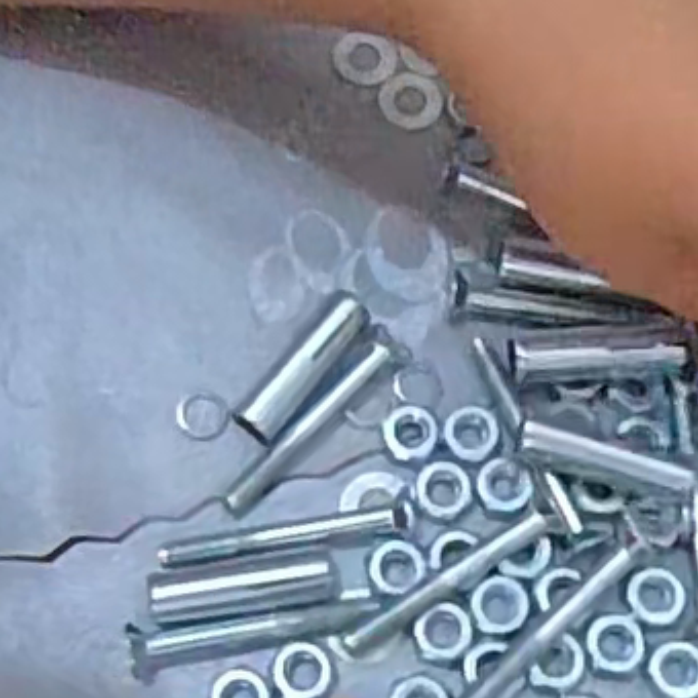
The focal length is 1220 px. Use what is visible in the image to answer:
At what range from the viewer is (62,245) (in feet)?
0.98

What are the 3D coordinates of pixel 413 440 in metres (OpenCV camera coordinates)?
(0.015, 0.021, 0.280)

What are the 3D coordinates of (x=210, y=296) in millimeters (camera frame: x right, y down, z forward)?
(-34, -13, 296)

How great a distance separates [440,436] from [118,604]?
0.08 metres

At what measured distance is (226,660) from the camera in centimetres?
26.0

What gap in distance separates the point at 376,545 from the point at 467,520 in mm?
21

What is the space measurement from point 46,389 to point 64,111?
0.07 metres

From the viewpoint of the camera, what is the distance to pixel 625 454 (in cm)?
26.6

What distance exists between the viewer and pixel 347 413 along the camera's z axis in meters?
0.28

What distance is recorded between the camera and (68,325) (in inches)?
11.48

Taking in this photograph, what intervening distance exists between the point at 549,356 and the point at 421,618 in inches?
2.57

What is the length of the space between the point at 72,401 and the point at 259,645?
7.3 centimetres

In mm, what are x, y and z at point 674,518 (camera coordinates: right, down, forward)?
(72, 38, 270)

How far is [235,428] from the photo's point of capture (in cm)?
27.9

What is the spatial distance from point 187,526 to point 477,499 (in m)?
0.07

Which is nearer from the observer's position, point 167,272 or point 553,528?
point 553,528

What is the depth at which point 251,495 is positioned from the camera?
0.895ft

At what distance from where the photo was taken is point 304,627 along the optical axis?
0.26 m

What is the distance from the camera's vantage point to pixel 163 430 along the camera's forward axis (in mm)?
282

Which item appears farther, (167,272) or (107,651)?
(167,272)
